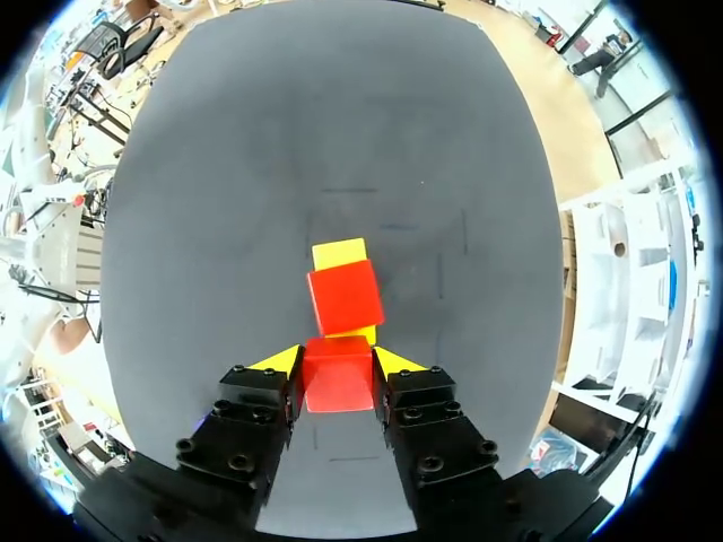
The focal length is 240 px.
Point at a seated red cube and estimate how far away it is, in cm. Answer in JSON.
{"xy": [342, 296], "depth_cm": 10.6}
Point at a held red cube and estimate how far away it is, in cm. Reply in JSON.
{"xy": [338, 382], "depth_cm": 9.4}
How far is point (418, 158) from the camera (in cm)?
23.7
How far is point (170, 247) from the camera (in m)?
0.221
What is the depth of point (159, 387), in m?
0.208
